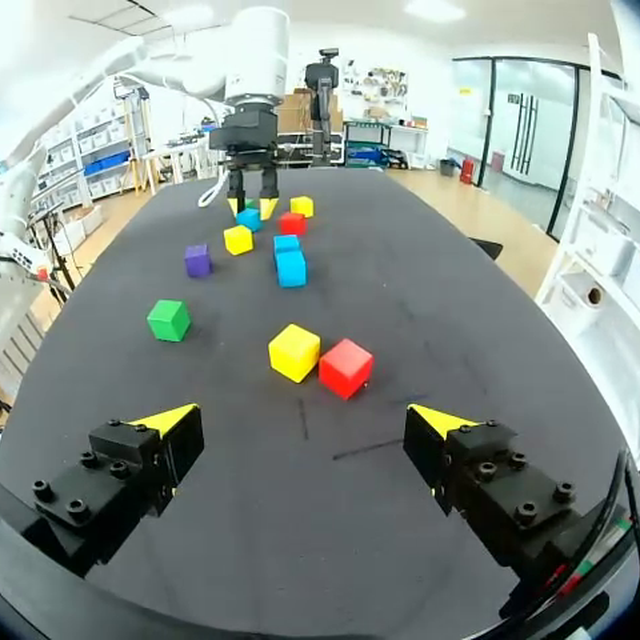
The width across the yellow cube at <295, 350> works out to 3.9 centimetres.
The camera is separated from the red cube at <346, 366> by 20.3 centimetres.
In the real scene, the green cube at <170, 320> and the red cube at <346, 366> are separated by 16.4 centimetres, point to point.
